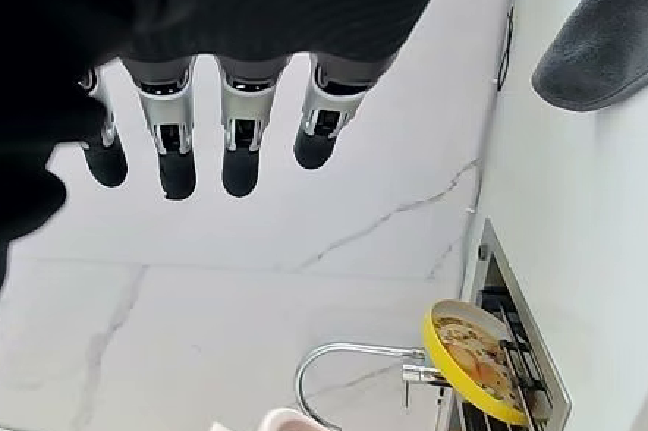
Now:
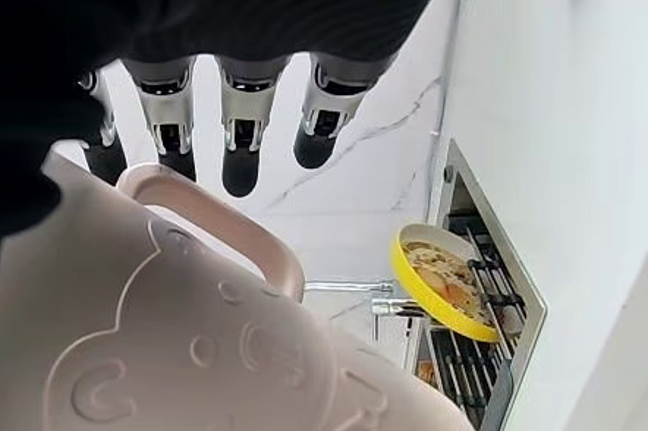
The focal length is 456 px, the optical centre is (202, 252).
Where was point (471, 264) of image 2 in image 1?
[503, 344]
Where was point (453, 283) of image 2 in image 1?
[485, 362]
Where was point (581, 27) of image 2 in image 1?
[604, 148]
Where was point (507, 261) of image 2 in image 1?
[535, 347]
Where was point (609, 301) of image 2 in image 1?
[624, 407]
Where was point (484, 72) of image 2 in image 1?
[518, 164]
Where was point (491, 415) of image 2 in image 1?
out of view
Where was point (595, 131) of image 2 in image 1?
[615, 246]
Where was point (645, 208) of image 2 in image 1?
out of view
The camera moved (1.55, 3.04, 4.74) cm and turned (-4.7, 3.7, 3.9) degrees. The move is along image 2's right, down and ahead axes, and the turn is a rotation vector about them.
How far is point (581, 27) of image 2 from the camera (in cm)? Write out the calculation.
Match in image 1: (604, 148)
Lens distortion: small
Corrected for the turn = (604, 148) rotated by (4.7, -3.7, -3.9) degrees = (554, 89)
Parallax in y = 89 - 27 = 62 px
Pixels from centre = 89 - 252 = -163 px
Depth = (focal length * move down - pixels from centre * move ahead) / parallax = (456 * 3.04 - (-163) * 4.74) / 62 = (1386.24 - (-772.62)) / 62 = 2158.86 / 62 = 34.8 cm
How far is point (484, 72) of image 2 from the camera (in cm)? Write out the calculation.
Match in image 1: (518, 164)
Lens distortion: small
Corrected for the turn = (518, 164) rotated by (4.7, -3.7, -3.9) degrees = (474, 109)
Parallax in y = 109 - 72 = 37 px
Pixels from centre = 109 - 252 = -143 px
Depth = (focal length * move down - pixels from centre * move ahead) / parallax = (456 * 3.04 - (-143) * 4.74) / 37 = (1386.24 - (-677.82)) / 37 = 2064.06 / 37 = 55.8 cm
